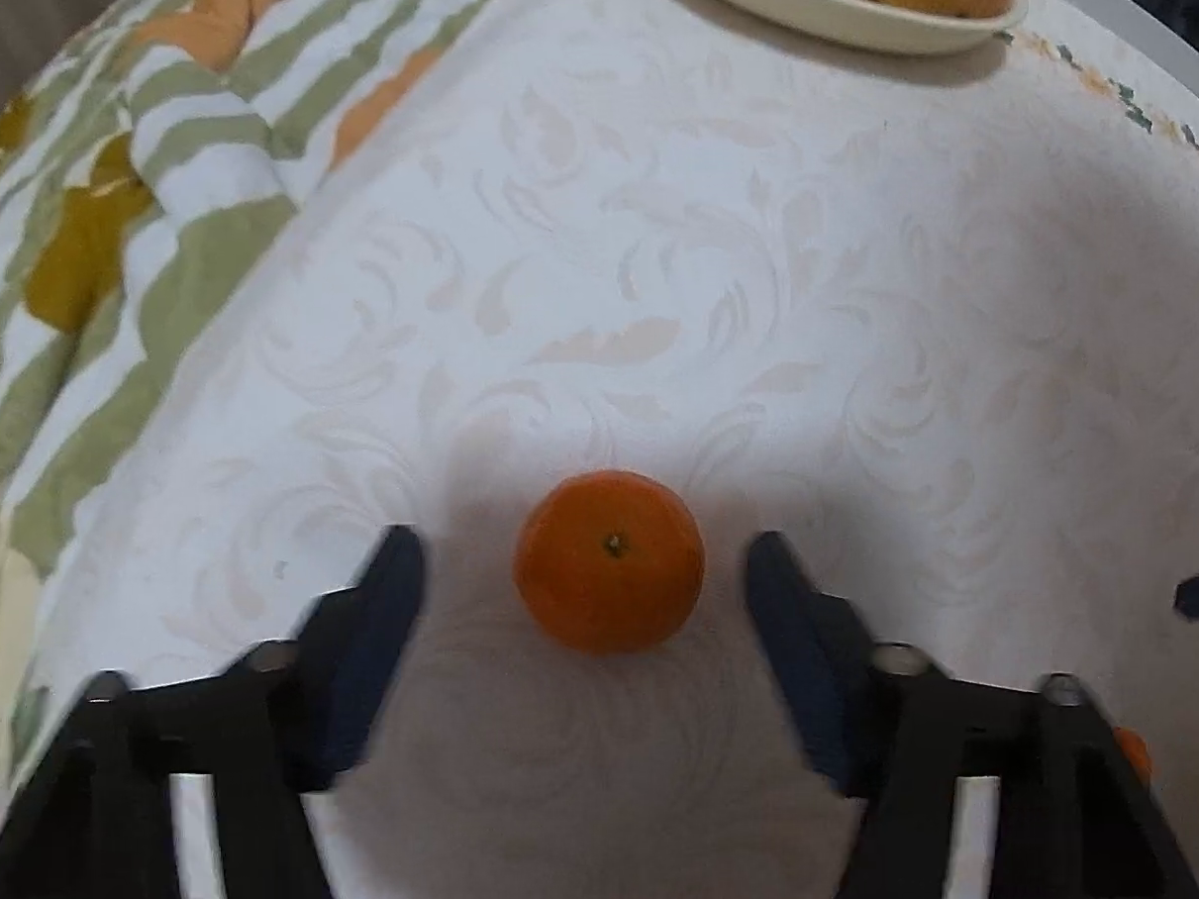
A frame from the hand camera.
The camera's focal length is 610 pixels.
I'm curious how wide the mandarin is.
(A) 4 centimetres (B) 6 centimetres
(A) 4 centimetres
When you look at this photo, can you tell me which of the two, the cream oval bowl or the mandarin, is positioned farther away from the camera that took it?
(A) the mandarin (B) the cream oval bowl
(B) the cream oval bowl
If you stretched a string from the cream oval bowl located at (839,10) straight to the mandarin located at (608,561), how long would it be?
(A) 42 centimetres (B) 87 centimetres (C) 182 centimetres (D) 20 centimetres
(D) 20 centimetres
